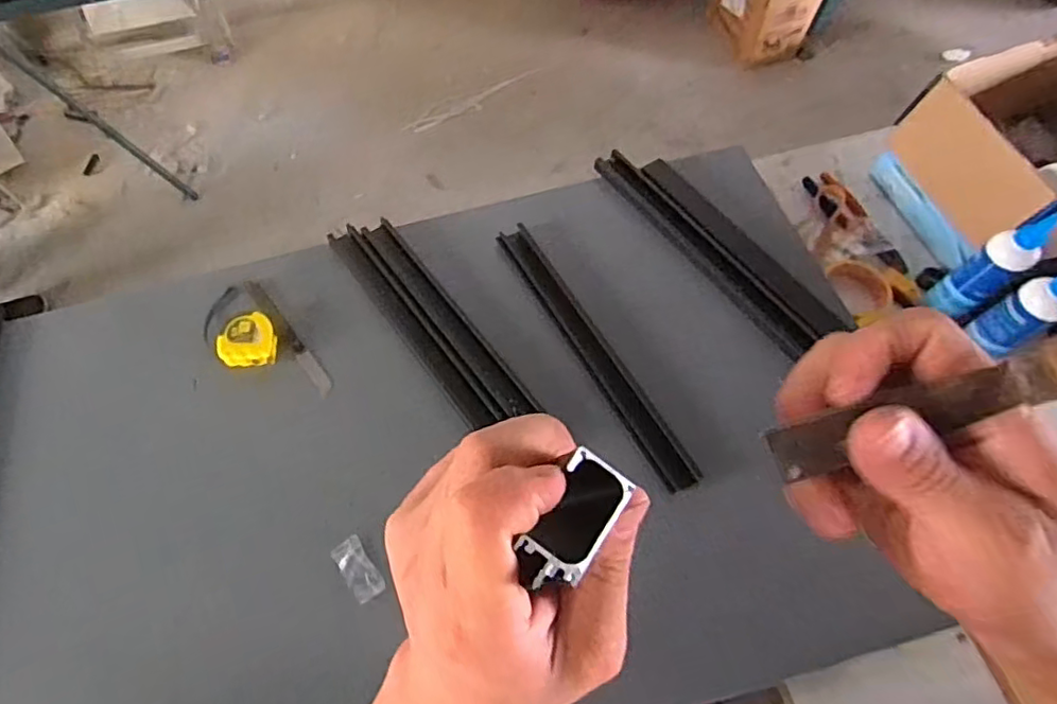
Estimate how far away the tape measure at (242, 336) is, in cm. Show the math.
Edges: (214, 340), (278, 340)
Real span across the view ≈ 7.7 cm
Span in pixels = 278 − 214 = 64 px
Focal length ≈ 640 px
Distance from the camera = focal length × real span ÷ span in pixels = 640 × 7.7 ÷ 64 = 77.0 cm
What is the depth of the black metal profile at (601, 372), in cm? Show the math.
Edges: (512, 232), (688, 488)
Real span across the view ≈ 36.5 cm
Span in pixels = √((688 − 512)² + (488 − 232)²) = 311 px
Distance from the camera = focal length × real span ÷ span in pixels = 640 × 36.5 ÷ 311 = 75.1 cm
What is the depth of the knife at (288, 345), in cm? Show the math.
Edges: (247, 280), (329, 392)
Real span across the view ≈ 17.3 cm
Span in pixels = √((329 − 247)² + (392 − 280)²) = 139 px
Distance from the camera = focal length × real span ÷ span in pixels = 640 × 17.3 ÷ 139 = 79.7 cm
